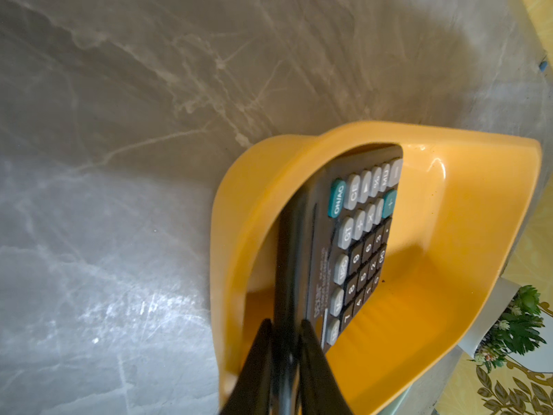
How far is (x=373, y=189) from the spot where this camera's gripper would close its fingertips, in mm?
77

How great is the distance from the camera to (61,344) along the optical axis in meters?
0.108

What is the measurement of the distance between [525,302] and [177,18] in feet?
2.028

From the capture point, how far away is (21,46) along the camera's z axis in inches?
2.89

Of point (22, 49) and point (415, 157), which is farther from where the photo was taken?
point (415, 157)

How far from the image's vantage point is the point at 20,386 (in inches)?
4.17

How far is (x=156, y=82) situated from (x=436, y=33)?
19.0 cm

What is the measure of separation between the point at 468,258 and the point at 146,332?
25.8 centimetres

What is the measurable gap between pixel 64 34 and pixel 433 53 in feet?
0.700

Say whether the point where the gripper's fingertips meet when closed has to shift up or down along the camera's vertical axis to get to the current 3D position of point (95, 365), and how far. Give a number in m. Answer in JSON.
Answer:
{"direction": "down", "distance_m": 0.025}

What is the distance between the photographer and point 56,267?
0.319 ft

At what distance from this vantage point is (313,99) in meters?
0.129

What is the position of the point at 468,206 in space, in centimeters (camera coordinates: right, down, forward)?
(17.1, -0.1, 20.1)

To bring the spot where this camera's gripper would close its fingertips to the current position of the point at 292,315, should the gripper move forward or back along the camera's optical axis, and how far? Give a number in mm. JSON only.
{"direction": "back", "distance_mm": 18}

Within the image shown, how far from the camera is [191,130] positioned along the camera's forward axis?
0.342ft

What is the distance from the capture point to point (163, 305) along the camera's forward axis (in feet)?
0.413

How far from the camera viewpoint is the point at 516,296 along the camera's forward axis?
41.5 cm

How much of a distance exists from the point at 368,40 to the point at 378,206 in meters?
0.093

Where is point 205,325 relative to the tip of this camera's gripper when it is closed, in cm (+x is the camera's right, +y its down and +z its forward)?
(-4.6, 1.9, 4.8)

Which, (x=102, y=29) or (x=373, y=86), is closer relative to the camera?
(x=102, y=29)

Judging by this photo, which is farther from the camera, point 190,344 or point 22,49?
point 190,344

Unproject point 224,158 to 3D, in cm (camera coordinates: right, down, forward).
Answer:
(-2.6, -2.3, 11.6)

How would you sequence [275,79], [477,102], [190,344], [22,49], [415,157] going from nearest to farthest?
[22,49]
[275,79]
[190,344]
[415,157]
[477,102]

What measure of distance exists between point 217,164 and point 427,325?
8.30 inches

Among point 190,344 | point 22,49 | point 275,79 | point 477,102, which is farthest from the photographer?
point 477,102

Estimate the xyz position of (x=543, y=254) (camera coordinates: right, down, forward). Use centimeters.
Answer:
(57.7, 9.4, 48.6)

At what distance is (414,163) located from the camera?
0.188m
